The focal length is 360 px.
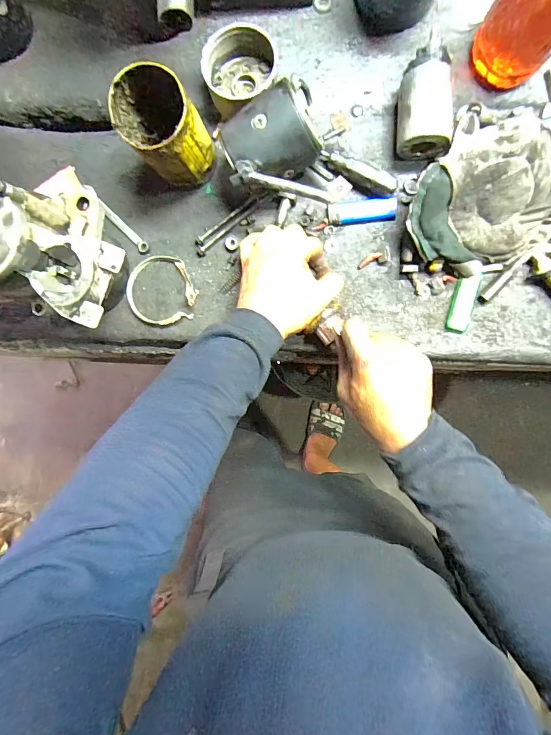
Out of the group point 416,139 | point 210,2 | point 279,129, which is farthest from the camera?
point 210,2

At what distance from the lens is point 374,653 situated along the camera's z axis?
0.731ft

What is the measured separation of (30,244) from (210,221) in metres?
0.224

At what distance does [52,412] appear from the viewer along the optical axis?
1.205 m

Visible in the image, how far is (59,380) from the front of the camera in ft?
3.899

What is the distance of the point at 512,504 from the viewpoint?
0.305m

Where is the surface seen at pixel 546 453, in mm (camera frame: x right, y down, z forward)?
(820, 261, 1098)

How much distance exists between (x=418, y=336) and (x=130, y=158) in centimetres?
42.1

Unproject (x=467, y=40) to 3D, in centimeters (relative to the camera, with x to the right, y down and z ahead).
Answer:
(21.1, -36.0, 39.9)

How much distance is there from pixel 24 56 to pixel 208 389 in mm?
486

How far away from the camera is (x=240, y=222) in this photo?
1.449 feet

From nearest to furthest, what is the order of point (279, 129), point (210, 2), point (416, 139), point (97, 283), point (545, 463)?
point (97, 283) → point (279, 129) → point (416, 139) → point (210, 2) → point (545, 463)

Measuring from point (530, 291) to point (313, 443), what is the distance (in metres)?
0.842

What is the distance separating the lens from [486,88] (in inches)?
15.91

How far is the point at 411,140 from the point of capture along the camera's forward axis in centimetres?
38.6

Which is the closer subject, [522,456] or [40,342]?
[40,342]

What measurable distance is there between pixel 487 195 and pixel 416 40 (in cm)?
20.2

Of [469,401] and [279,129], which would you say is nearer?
[279,129]

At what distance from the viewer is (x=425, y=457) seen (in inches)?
12.93

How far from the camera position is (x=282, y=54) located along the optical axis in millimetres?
419

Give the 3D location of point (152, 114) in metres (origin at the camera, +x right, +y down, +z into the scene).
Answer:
(-0.134, -0.277, 0.397)

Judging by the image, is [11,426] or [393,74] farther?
[11,426]

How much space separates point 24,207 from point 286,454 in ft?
3.260
